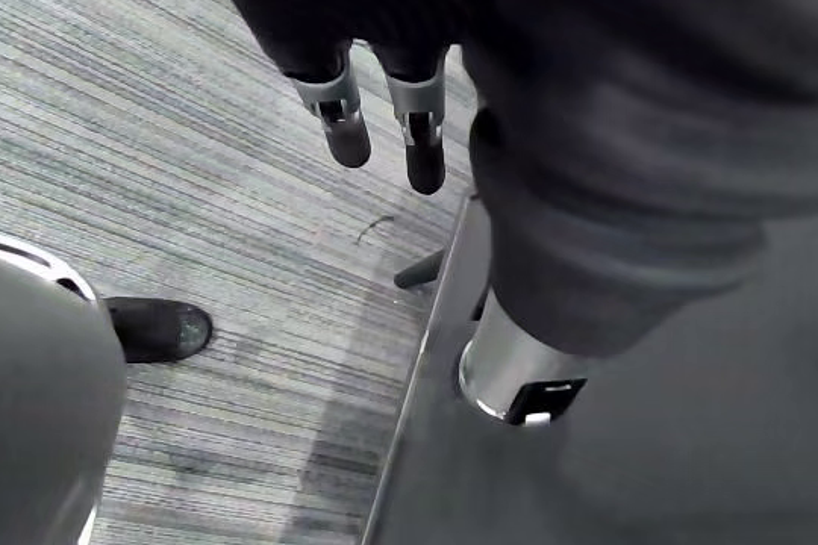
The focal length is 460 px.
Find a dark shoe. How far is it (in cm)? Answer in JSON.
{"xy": [156, 329], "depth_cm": 46.5}
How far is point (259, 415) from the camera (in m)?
0.534
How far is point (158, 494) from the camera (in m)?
0.479
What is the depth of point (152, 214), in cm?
50.7
